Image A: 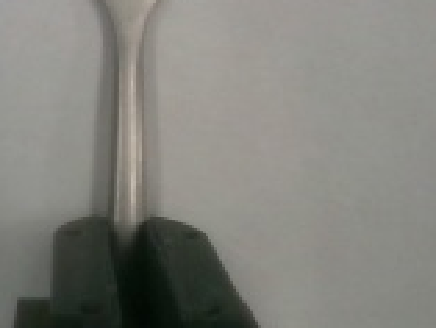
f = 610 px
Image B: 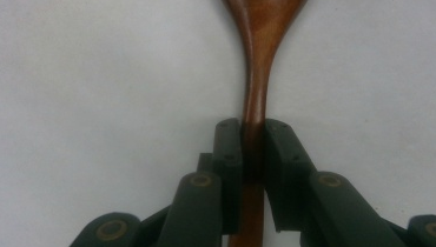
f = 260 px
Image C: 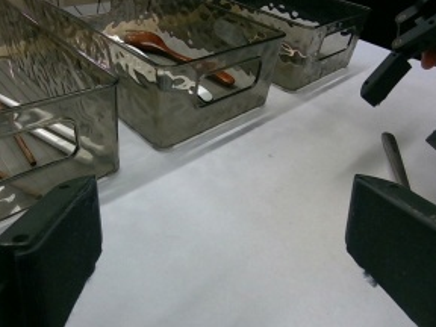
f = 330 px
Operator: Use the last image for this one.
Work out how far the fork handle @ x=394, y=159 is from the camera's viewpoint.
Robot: About 31.5 cm
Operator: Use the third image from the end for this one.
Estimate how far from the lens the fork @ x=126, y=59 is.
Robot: About 10.5 cm
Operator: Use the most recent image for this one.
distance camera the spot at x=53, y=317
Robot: About 6.8 cm
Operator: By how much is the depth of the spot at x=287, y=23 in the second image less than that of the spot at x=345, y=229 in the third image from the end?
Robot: 3.8 cm
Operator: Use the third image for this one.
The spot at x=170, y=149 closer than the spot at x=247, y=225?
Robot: No
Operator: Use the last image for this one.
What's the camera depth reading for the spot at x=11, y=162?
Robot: About 24.1 cm
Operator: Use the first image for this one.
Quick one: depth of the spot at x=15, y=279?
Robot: About 10.4 cm
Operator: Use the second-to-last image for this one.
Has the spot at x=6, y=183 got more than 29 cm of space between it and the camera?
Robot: No
